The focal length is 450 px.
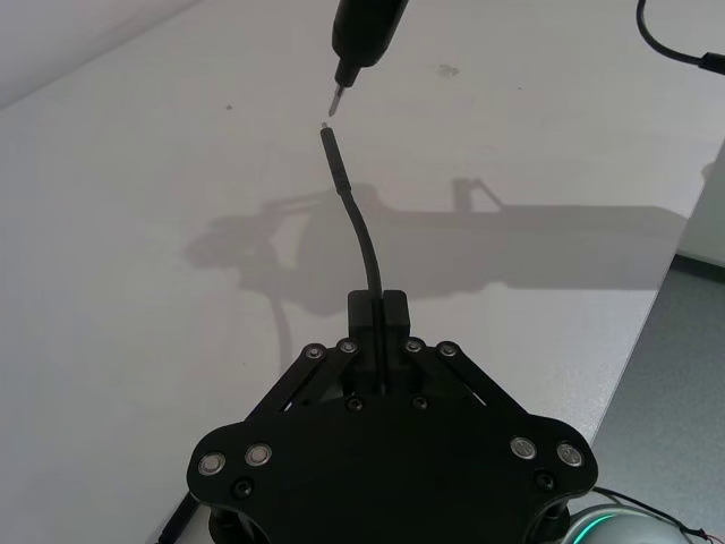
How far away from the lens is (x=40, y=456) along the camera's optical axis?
0.209 m

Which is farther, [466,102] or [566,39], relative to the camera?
[566,39]

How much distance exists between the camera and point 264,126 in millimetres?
351

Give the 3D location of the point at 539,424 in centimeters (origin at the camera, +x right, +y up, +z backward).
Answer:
(4.2, -3.5, -10.6)

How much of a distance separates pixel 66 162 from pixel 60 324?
6.22 inches

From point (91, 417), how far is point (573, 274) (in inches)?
10.32

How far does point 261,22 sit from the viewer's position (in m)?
0.462

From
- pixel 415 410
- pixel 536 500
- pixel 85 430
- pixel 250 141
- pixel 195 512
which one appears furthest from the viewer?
pixel 250 141

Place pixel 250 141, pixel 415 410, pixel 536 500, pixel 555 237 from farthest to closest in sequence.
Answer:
pixel 250 141, pixel 555 237, pixel 415 410, pixel 536 500

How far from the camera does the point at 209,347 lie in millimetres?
237

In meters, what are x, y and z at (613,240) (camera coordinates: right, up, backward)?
(0.145, 0.021, -0.258)

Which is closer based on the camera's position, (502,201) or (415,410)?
(415,410)

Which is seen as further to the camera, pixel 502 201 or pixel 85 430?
pixel 502 201

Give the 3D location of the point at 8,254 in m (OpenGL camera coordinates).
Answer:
(-0.232, 0.015, -0.289)

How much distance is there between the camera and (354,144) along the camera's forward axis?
0.329 meters

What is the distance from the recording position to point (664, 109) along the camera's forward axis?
0.327 metres

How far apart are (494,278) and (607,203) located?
95 mm

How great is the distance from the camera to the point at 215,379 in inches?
8.90

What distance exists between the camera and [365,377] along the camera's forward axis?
14.3 centimetres

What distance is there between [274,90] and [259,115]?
36 mm

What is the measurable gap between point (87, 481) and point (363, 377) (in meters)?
0.150

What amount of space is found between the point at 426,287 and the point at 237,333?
0.349 ft

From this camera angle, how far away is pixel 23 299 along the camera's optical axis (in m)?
0.265
